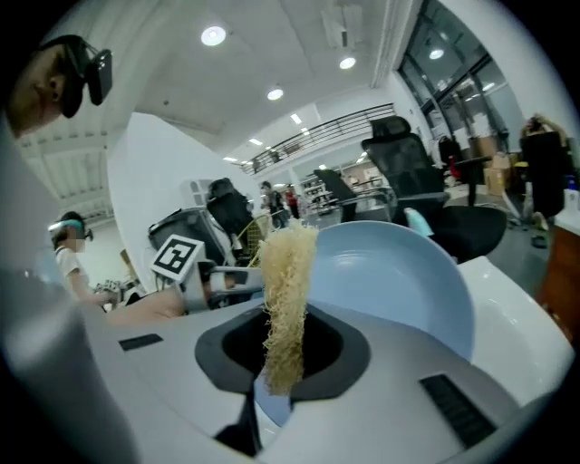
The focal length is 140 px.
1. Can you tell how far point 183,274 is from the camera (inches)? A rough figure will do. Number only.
5
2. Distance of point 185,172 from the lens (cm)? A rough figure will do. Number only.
229
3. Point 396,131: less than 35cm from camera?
No
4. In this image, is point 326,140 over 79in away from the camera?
Yes
